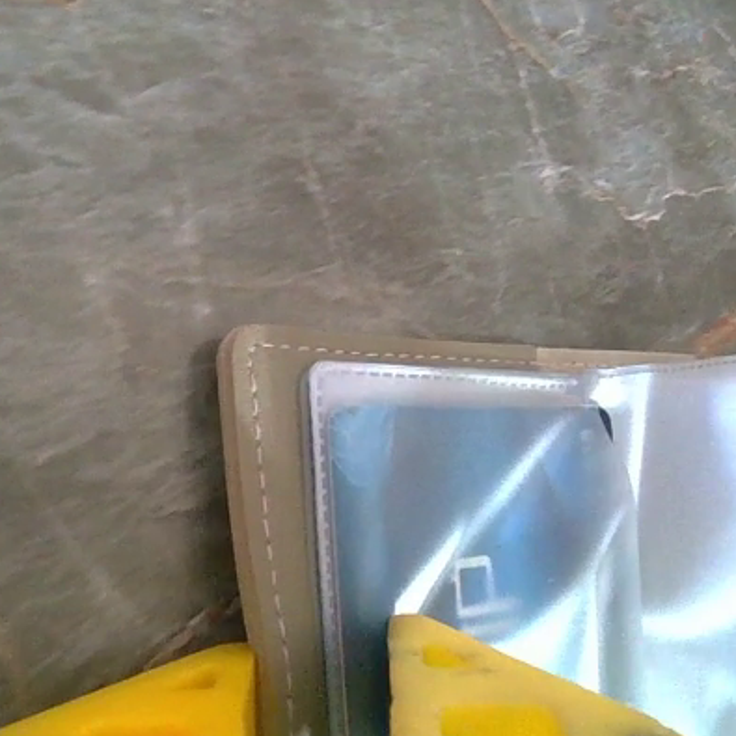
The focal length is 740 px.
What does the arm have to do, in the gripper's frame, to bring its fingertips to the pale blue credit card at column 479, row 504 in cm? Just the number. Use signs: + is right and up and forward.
2.2, 1.0, 2.2
